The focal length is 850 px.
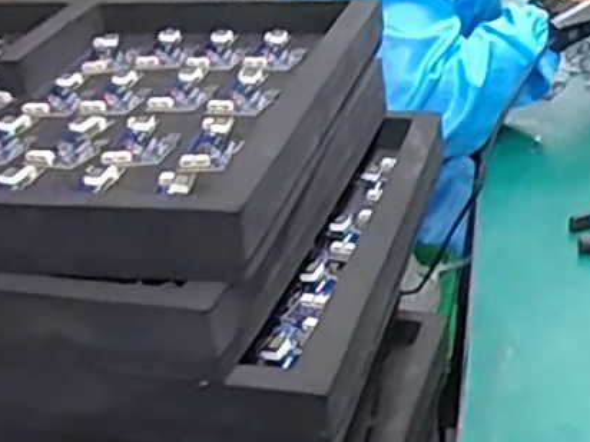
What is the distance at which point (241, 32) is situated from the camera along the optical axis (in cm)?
59.8

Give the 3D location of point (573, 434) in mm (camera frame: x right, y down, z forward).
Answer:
(179, 138, 533)

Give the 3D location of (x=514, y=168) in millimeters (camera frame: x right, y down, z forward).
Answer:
(220, -53, 834)

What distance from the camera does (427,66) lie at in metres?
0.810

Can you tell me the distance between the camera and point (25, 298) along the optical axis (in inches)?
14.85

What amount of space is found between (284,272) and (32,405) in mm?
129

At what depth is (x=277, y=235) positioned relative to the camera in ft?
1.296

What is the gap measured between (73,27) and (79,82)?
6.2 cm

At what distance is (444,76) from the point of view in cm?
81.6

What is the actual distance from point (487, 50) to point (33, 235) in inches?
22.79

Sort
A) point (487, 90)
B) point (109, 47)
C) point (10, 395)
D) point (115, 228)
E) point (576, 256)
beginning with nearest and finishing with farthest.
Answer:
point (115, 228)
point (10, 395)
point (109, 47)
point (576, 256)
point (487, 90)

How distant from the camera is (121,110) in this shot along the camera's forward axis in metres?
0.535

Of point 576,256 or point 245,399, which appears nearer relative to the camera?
point 245,399

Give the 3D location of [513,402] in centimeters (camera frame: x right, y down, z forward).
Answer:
(14.5, 12.1, 55.7)

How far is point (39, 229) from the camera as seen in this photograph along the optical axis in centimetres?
37.0

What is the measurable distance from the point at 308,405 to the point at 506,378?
26.1 cm

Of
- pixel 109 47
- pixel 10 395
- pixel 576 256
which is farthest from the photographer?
pixel 576 256

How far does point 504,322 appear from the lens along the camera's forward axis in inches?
24.85

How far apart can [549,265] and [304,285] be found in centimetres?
31.5

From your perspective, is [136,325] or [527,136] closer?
[136,325]

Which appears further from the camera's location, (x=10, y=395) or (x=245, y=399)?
(x=10, y=395)

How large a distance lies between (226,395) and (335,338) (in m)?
0.053

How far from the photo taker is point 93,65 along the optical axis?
23.05 inches
